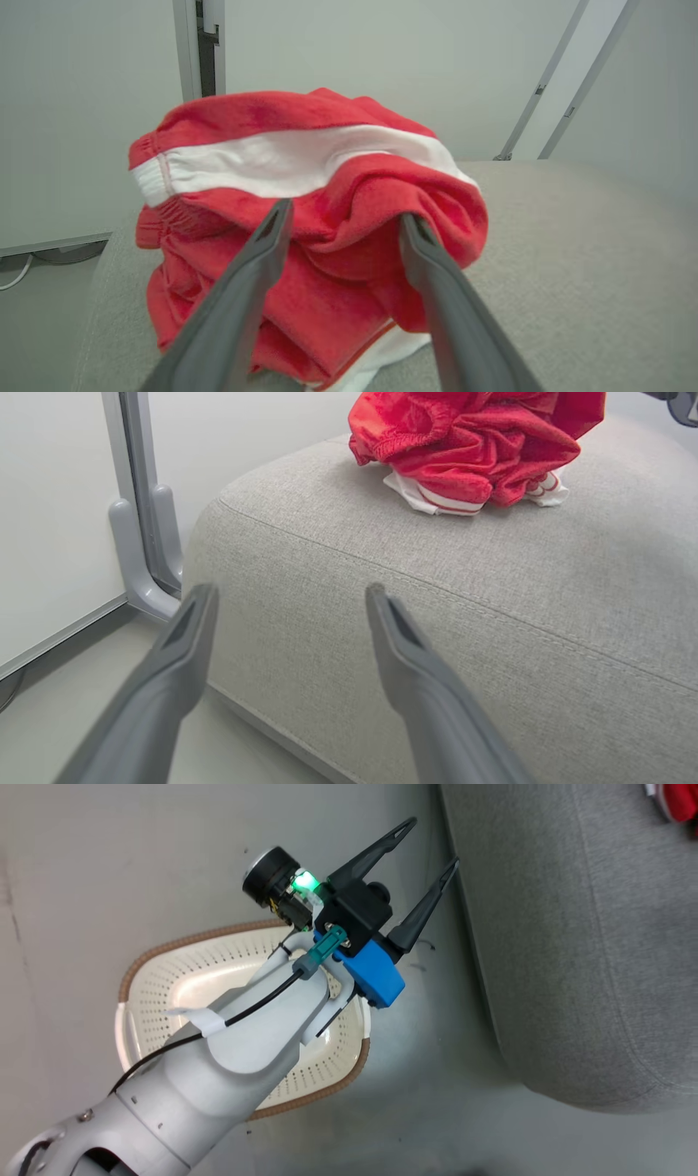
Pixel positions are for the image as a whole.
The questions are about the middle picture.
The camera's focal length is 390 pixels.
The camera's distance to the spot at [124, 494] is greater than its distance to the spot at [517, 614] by 0.282 meters.
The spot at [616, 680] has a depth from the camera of 0.250 meters.
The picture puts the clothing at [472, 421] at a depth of 0.295 meters.
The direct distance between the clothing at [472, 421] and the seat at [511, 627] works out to 0.153 meters.
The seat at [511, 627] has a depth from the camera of 0.270 meters.
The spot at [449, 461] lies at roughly 0.308 meters from the camera.
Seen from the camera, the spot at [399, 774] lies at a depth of 0.346 meters.
